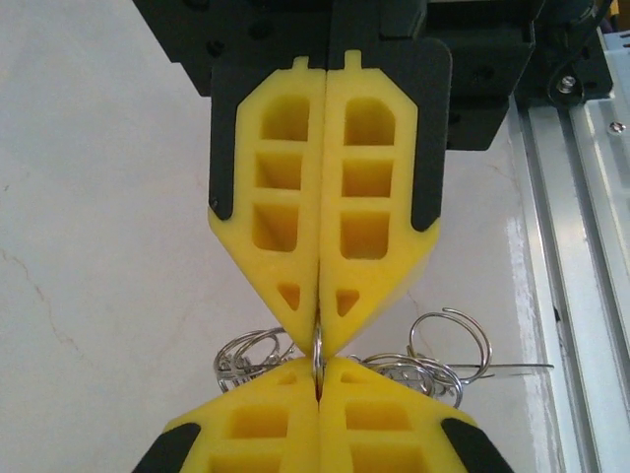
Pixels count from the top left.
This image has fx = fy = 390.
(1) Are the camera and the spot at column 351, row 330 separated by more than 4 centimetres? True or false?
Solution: true
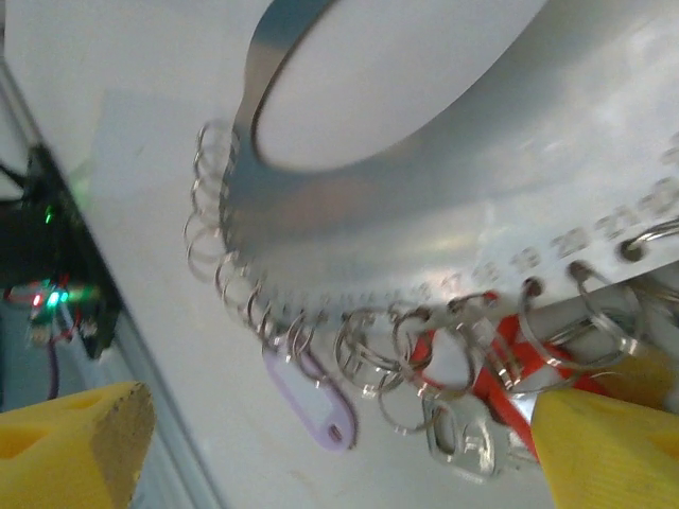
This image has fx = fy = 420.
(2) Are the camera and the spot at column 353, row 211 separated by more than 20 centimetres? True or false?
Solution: false
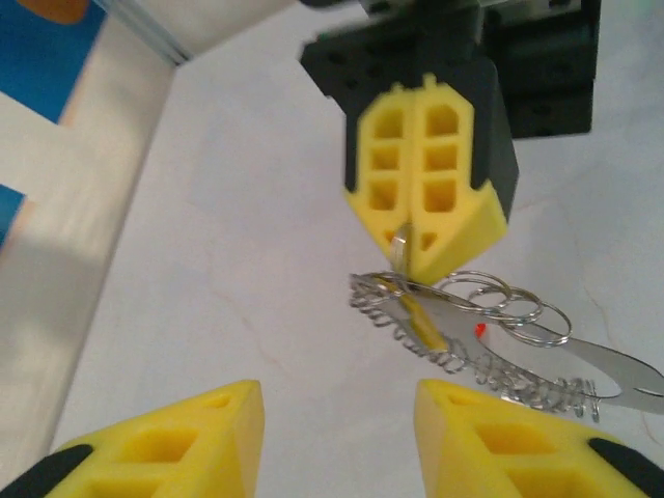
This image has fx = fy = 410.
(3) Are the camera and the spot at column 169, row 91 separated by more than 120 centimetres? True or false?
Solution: false
